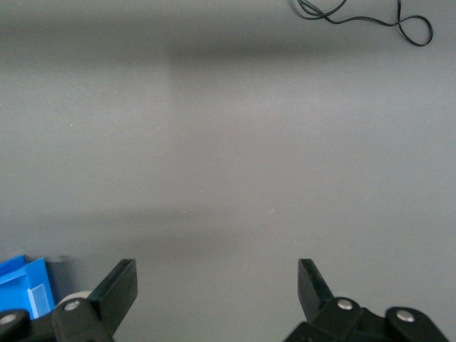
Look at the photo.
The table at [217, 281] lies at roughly 617 mm from the camera.
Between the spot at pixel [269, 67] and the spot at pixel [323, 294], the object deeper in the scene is the spot at pixel [269, 67].
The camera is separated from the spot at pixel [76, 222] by 600 mm.
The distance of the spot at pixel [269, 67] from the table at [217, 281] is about 476 mm.
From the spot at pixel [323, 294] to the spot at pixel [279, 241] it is 508 mm.
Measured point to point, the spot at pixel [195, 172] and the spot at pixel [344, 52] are 391 mm apart.
